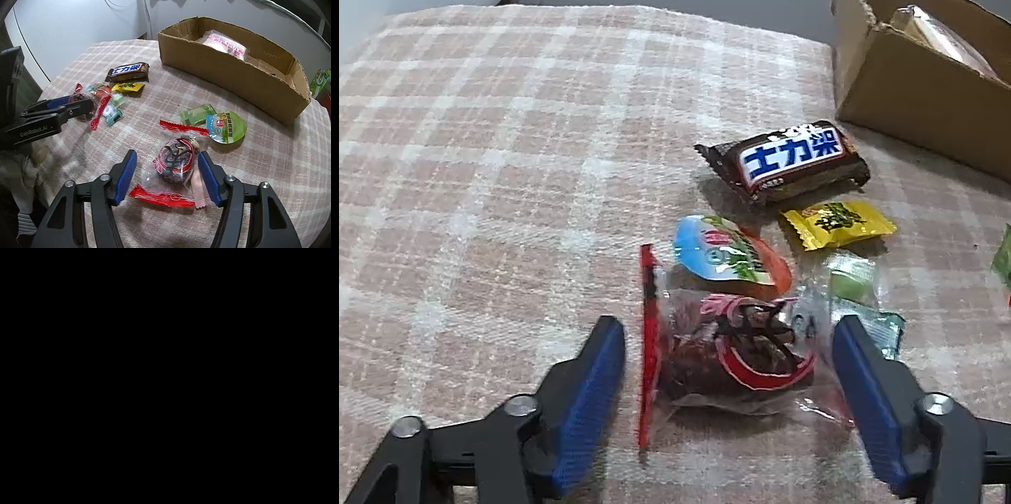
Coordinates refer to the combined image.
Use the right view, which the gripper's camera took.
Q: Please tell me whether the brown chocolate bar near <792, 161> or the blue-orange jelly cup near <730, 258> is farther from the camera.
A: the brown chocolate bar
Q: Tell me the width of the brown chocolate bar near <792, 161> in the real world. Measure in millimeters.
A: 30 mm
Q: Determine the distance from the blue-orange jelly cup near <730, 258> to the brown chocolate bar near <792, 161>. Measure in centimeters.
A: 5.7 cm
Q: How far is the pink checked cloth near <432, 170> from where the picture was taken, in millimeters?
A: 152 mm
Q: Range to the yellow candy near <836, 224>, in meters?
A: 0.168 m
